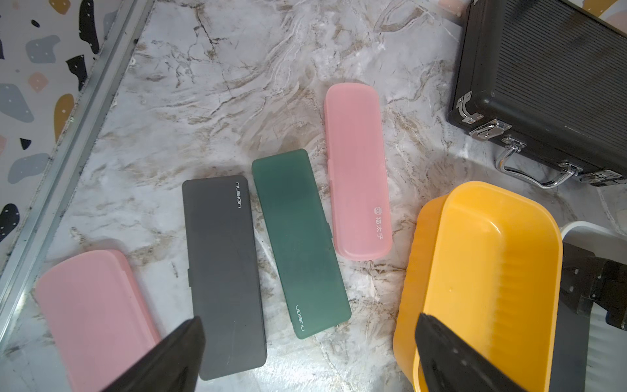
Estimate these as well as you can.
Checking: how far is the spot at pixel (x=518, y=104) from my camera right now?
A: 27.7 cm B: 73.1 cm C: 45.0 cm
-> A
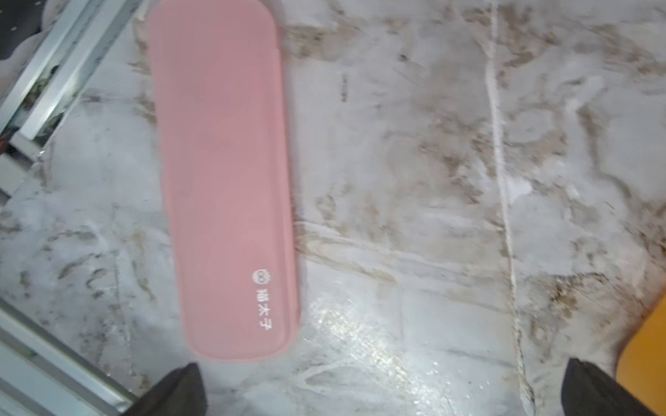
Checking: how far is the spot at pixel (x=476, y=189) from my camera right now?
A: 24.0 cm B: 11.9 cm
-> A
